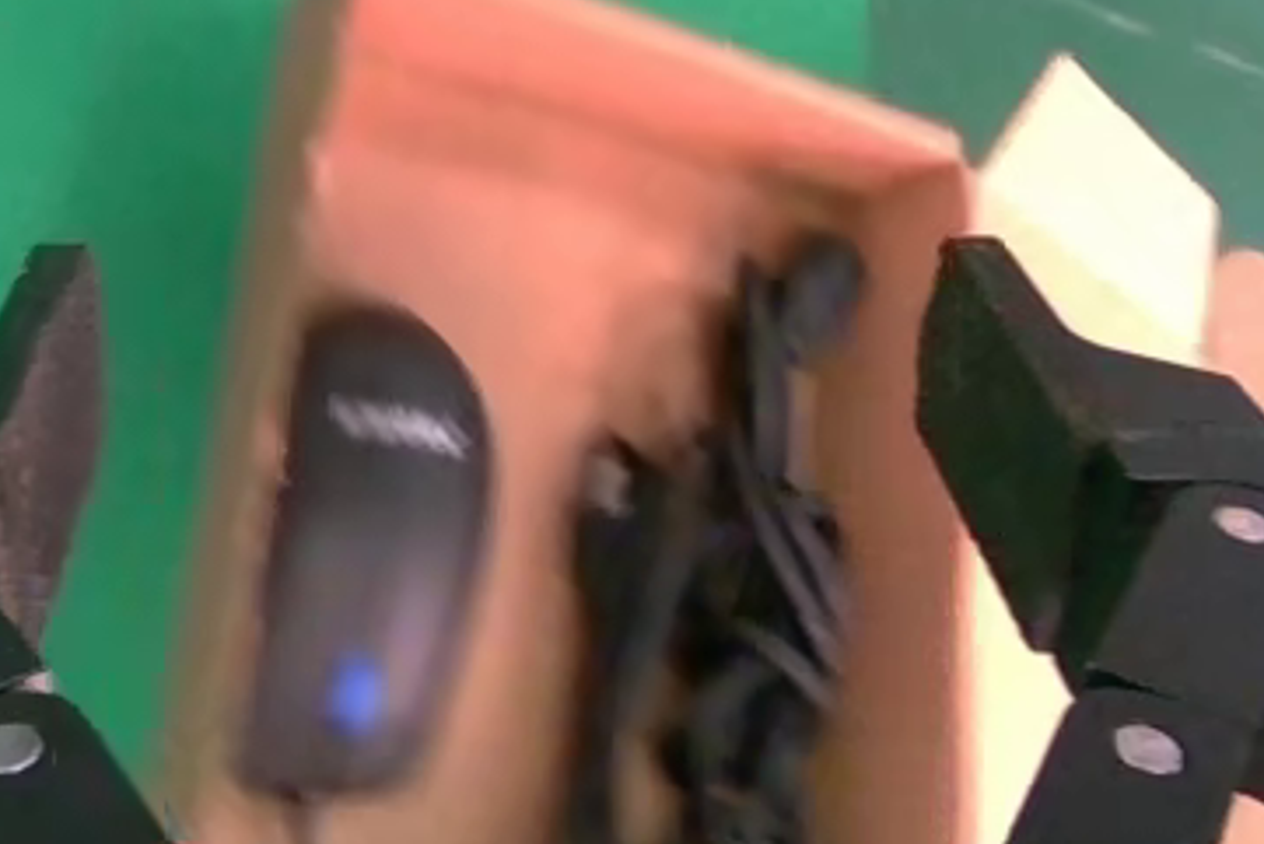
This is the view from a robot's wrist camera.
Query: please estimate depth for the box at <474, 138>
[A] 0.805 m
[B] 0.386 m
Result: [B] 0.386 m
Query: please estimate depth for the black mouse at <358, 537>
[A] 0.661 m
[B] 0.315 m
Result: [B] 0.315 m
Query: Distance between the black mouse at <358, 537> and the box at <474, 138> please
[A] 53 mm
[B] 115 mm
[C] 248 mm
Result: [B] 115 mm
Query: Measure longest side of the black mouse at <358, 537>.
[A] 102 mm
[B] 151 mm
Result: [A] 102 mm
